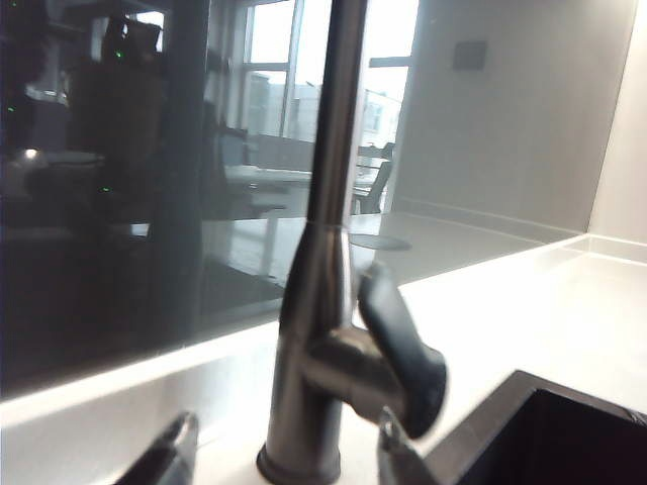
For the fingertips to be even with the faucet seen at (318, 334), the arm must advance 119mm.
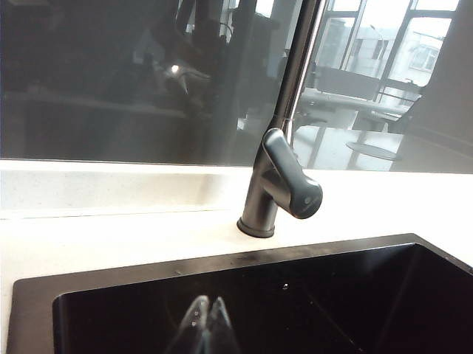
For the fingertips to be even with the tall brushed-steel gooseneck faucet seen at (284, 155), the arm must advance 203mm.
